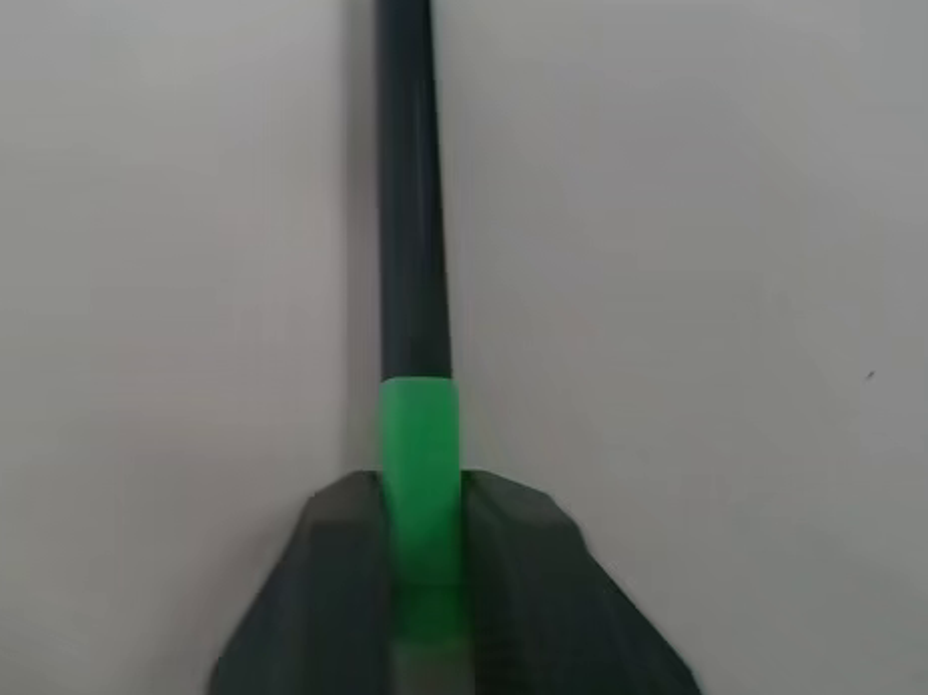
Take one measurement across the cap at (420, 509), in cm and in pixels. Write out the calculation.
True span ≈ 3.0 cm
Opposite edges: (417, 376), (424, 643)
Apparent span = sqrt((424 - 417)^2 + (643 - 376)^2) = 267 px
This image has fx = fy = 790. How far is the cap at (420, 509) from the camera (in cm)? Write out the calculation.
Distance from the camera = focal length * true span / apparent span = 790 * 3.0 / 267 = 8.9 cm
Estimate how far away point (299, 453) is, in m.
0.101
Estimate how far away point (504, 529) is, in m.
0.076
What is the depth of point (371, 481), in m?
0.088
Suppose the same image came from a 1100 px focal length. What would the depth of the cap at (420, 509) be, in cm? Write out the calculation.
Distance from the camera = focal length * true span / apparent span = 1100 * 3.0 / 267 = 12.4 cm
